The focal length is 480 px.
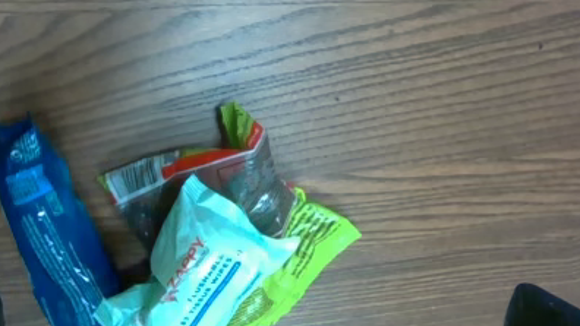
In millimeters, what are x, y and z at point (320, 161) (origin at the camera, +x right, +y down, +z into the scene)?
(21, -1, 350)

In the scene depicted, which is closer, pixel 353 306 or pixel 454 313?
pixel 353 306

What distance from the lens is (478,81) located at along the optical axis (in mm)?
376

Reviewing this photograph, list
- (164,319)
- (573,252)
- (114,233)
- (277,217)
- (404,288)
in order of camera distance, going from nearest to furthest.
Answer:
(164,319) → (277,217) → (114,233) → (404,288) → (573,252)

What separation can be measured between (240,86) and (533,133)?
24.1cm

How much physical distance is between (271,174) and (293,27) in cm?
10.8

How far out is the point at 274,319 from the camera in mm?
342

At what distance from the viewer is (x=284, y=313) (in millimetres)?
348

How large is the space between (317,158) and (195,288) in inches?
5.26

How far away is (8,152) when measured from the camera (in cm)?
24.9

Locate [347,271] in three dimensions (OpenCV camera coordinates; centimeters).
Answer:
(4.3, 8.2, 37.1)

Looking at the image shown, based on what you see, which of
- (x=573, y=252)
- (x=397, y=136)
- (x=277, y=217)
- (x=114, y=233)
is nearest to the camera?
(x=277, y=217)

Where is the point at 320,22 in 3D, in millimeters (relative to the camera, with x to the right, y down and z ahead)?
(20, -99, 334)

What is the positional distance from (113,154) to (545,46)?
1.112 feet

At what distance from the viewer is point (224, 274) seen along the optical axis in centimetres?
26.7

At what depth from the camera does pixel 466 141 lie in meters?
0.382

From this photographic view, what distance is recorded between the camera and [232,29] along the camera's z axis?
31.7 centimetres

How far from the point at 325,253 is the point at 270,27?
0.544ft

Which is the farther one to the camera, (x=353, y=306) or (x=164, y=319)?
(x=353, y=306)

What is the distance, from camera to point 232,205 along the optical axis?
0.887ft

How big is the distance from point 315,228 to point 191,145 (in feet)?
0.344

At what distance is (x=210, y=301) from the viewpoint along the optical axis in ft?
0.887

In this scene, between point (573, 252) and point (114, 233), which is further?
point (573, 252)
